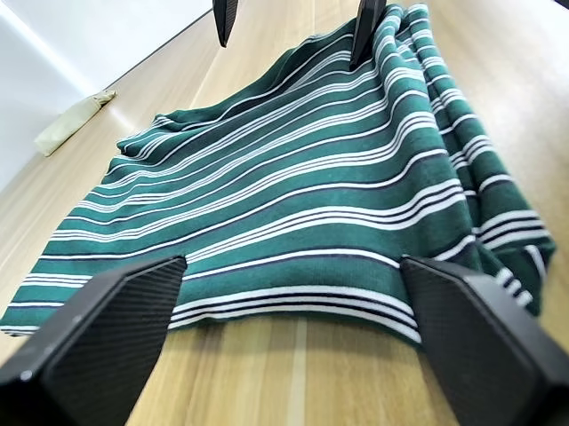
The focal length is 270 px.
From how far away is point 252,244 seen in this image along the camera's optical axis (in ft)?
0.45

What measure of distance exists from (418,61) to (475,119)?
0.07m

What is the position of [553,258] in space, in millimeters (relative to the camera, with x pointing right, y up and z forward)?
(91, -10, 91)

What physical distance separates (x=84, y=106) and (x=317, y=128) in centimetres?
68.8

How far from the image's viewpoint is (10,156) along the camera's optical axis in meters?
0.68

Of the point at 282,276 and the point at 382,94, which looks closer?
the point at 282,276

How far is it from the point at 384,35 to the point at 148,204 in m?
0.21

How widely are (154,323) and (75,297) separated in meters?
0.02

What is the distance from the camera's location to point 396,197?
4.66 inches

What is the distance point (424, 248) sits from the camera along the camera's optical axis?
102 mm

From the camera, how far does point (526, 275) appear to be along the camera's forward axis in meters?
0.09

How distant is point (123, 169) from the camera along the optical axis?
280mm

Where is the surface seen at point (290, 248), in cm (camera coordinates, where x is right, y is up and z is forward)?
(0.1, -0.8, 12.2)

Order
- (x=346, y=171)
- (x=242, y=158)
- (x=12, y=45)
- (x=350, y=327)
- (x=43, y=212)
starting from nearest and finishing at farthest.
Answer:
(x=350, y=327), (x=346, y=171), (x=242, y=158), (x=43, y=212), (x=12, y=45)

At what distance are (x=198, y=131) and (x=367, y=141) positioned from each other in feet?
0.57

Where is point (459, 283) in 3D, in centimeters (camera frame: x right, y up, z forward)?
(4.1, -1.3, 6.5)

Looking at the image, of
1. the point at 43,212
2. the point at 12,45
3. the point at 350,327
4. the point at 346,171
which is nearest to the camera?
the point at 350,327

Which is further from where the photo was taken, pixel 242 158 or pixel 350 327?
pixel 242 158

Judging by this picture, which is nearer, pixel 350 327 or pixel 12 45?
pixel 350 327

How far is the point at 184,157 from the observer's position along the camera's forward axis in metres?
0.25

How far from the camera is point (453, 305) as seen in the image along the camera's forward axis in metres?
0.07

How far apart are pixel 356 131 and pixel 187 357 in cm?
15.0

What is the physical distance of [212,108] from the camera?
0.857ft
